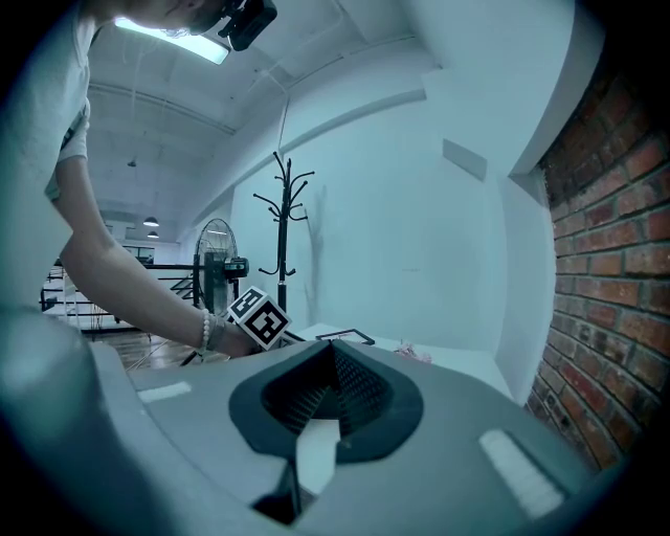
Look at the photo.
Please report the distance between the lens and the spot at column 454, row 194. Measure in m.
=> approximately 0.571 metres
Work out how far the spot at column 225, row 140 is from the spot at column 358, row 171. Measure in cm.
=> approximately 301.3 centimetres
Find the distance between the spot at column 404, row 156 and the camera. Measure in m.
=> approximately 0.688 metres
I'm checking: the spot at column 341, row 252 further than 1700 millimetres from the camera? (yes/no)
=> no
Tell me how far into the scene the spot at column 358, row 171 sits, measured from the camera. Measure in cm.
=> approximately 82.9 centimetres
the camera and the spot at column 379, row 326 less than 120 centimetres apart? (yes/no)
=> yes
